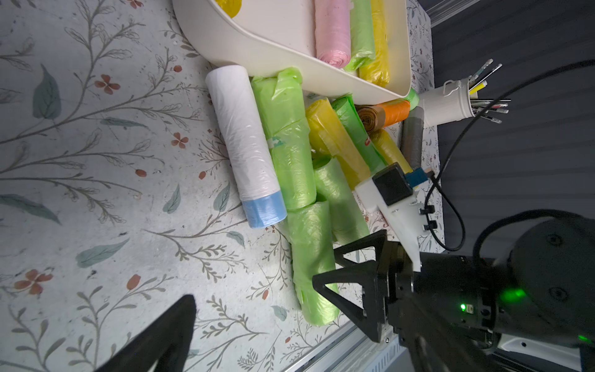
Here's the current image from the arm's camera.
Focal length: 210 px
From the image, the width of the white roll at (228, 81) is estimated at 38 mm.
Judging by eye, the white roll at (228, 81) is 188 mm from the camera.
